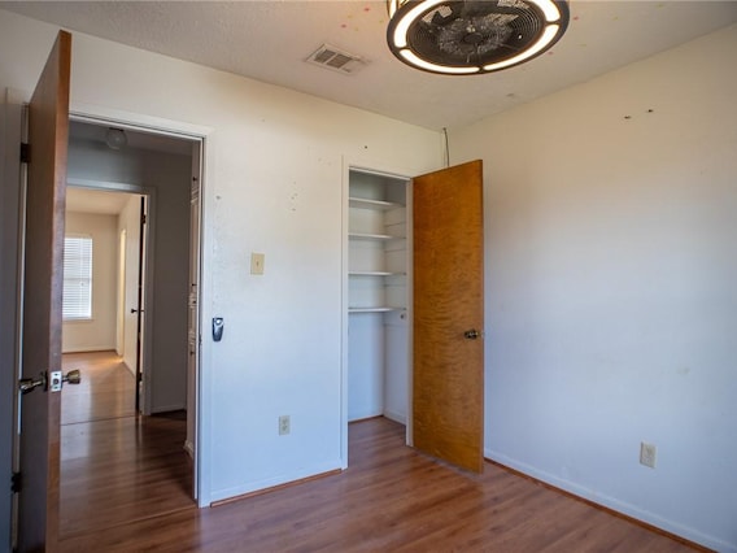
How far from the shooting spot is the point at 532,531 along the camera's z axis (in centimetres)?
216

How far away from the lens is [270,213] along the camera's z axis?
2.60 metres

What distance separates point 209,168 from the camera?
2388mm

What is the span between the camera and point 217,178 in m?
2.41

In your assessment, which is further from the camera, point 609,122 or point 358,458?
point 358,458

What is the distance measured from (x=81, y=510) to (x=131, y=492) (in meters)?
0.27

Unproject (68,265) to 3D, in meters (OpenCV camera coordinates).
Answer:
(-5.16, -0.19, 7.23)

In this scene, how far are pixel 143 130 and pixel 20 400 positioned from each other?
1416mm

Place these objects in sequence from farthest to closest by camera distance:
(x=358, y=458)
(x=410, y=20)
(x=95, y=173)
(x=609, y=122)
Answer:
1. (x=95, y=173)
2. (x=358, y=458)
3. (x=609, y=122)
4. (x=410, y=20)

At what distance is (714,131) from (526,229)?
41.8 inches

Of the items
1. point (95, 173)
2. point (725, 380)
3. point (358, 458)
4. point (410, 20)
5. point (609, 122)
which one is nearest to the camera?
point (410, 20)

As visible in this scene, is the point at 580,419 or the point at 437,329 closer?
the point at 580,419

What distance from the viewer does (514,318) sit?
9.59 ft

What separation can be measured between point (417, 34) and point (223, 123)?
4.82 ft

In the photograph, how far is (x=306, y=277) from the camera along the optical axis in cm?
274

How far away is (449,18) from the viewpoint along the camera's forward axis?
1.32 metres

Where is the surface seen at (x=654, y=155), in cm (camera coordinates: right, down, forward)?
(148, -63, 226)

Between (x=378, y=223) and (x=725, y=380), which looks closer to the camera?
(x=725, y=380)

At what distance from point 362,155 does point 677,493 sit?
262 cm

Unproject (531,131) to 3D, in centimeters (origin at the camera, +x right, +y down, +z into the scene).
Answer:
(107, -95, 285)

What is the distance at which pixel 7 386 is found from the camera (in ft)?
6.25

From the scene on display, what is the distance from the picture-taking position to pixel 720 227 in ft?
6.70

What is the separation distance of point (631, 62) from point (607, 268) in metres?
1.11
